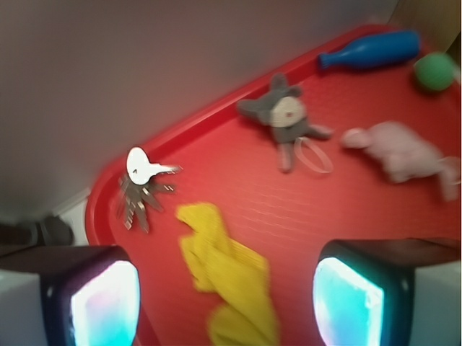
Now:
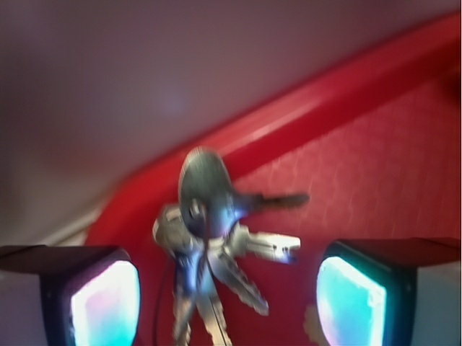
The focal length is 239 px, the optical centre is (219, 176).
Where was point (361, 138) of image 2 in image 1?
[206, 142]
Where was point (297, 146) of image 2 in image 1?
[180, 146]
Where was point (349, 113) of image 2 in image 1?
[200, 131]
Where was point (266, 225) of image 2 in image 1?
[166, 178]
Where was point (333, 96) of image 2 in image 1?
[190, 124]
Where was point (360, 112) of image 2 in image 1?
[206, 131]
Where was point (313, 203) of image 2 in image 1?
[185, 168]
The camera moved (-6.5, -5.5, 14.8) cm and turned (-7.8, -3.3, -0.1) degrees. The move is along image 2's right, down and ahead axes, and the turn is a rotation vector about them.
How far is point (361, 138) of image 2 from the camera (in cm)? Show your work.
Match in image 1: (206, 142)
Lens distortion: small
Without the rotation = (206, 142) rotated by (7.8, 3.3, 0.1) degrees = (220, 108)
Parallax in x = 220 - 361 = -141 px
Pixels from centre = 220 - 219 = 1 px
Depth = (focal length * move right - pixels from centre * move ahead) / parallax = (239 * (-6.5) - 1 * 14.8) / (-141) = (-1553.5 - 14.8) / (-141) = -1568.3 / (-141) = 11.1 cm
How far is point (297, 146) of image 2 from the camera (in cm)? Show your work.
Match in image 1: (180, 146)
Lens distortion: small
Without the rotation = (180, 146) rotated by (7.8, 3.3, 0.1) degrees = (193, 112)
Parallax in x = 193 - 297 = -104 px
Pixels from centre = 193 - 219 = -26 px
Depth = (focal length * move right - pixels from centre * move ahead) / parallax = (239 * (-6.5) - (-26) * 14.8) / (-104) = (-1553.5 - (-384.8)) / (-104) = -1168.7 / (-104) = 11.2 cm
